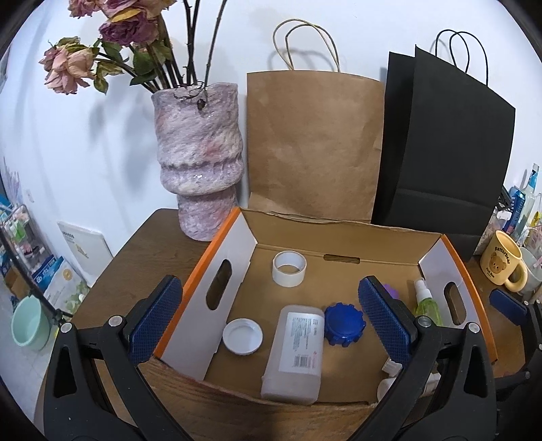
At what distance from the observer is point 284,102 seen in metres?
0.259

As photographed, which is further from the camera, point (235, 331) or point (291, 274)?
point (291, 274)

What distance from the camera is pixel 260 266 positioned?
0.287 m

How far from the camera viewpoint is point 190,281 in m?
0.175

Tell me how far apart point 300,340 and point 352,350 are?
9.4 centimetres

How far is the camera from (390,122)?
0.239m

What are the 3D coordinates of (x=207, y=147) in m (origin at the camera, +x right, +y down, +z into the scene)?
(-0.075, -0.082, 0.238)

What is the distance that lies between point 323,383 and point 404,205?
0.242 meters

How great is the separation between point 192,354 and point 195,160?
21.3 centimetres

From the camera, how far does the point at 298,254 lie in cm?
27.1

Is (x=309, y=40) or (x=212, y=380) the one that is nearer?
(x=212, y=380)

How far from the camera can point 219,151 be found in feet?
0.821

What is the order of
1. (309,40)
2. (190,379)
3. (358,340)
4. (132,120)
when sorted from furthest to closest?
(132,120), (309,40), (358,340), (190,379)

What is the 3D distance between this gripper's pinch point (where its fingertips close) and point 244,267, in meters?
0.148

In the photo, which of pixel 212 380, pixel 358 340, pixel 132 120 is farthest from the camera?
pixel 132 120

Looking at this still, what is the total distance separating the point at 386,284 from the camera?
0.236 metres

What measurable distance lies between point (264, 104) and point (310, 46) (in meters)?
0.129

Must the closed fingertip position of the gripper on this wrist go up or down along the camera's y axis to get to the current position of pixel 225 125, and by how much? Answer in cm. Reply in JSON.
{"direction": "up", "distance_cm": 14.8}

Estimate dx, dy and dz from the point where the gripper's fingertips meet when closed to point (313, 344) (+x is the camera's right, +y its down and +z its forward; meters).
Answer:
(0.034, 0.063, 0.003)

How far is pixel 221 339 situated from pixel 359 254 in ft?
0.738

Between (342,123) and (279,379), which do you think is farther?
(342,123)

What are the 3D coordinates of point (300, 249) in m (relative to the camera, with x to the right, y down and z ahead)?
(0.047, 0.051, 0.309)

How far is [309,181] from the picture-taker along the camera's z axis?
0.295 meters

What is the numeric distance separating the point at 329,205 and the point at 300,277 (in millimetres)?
115

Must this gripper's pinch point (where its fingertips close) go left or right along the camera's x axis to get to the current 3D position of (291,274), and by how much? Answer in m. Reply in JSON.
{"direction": "right", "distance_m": 0.027}

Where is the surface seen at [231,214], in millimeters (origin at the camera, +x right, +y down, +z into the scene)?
(-49, -1, 269)

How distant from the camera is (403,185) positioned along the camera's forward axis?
0.233 meters
